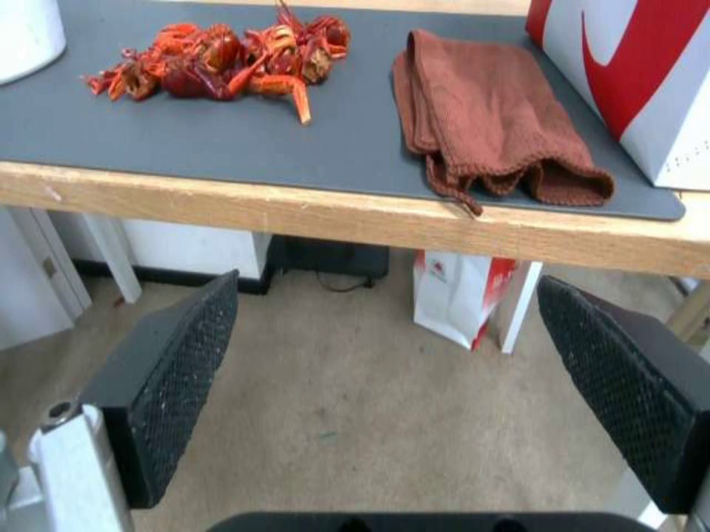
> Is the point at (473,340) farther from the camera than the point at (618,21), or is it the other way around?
The point at (473,340) is farther.
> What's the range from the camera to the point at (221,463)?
That's 88.1 cm.
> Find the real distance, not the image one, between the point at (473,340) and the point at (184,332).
Estimated: 106.2 cm.
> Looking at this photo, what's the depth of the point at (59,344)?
About 109.2 cm.
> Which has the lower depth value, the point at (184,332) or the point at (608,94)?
The point at (184,332) is the nearer one.
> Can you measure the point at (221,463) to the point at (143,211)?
My estimate is 76.4 cm.
